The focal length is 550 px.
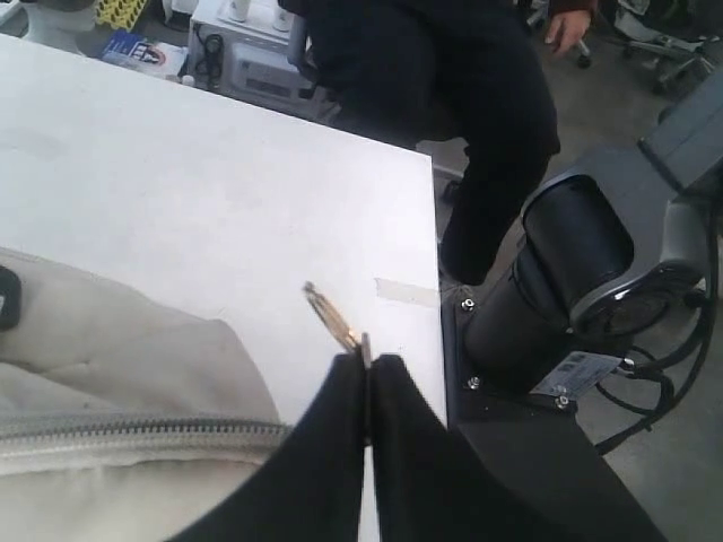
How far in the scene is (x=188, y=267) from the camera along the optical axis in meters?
0.418

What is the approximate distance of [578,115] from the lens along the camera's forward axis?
259.4 centimetres

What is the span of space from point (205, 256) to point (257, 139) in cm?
17.1

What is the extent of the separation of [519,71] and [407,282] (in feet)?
2.572

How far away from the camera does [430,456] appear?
78mm

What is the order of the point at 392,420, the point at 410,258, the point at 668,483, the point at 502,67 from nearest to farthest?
the point at 392,420, the point at 410,258, the point at 502,67, the point at 668,483

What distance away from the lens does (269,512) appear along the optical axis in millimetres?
64

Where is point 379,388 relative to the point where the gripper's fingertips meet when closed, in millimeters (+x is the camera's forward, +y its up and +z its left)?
(-21, 6, -2)

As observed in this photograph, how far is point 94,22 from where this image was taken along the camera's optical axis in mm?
1673

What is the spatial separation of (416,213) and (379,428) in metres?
0.446

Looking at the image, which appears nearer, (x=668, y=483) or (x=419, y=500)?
(x=419, y=500)

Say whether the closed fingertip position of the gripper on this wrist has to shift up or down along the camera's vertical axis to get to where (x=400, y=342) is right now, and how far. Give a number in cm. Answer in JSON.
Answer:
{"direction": "down", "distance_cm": 4.1}

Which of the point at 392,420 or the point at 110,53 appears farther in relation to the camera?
the point at 110,53

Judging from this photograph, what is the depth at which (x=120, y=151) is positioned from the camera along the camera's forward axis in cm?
49.1

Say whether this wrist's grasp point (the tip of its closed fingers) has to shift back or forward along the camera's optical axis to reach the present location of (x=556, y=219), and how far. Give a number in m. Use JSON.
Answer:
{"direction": "forward", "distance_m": 0.180}

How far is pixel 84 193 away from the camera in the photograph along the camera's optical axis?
0.445m

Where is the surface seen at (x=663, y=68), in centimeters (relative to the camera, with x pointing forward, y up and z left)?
(314.9, 99.8, -170.2)

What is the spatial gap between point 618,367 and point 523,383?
6.0 centimetres

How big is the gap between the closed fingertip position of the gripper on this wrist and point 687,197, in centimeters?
23.0

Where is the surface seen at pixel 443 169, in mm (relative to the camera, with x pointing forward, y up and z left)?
(1968, 271, -296)

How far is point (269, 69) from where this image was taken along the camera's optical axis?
202.0 centimetres

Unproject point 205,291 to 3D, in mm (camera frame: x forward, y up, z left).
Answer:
(406, -33, 113)

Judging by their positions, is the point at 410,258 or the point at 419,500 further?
the point at 410,258

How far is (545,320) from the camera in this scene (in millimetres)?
331

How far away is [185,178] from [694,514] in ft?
4.911

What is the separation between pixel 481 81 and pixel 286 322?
2.776 feet

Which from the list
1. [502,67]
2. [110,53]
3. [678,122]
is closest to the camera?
[678,122]
